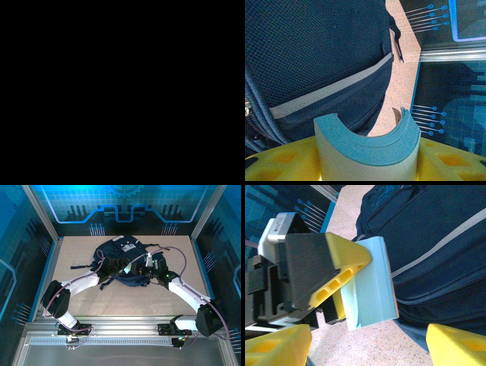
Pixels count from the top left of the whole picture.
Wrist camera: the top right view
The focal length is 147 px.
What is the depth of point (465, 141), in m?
0.552
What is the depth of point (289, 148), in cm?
7.2
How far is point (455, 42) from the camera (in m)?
0.611
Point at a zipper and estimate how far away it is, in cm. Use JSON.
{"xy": [246, 107], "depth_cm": 9.8}
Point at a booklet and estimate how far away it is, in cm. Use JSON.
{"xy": [369, 150], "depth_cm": 6.5}
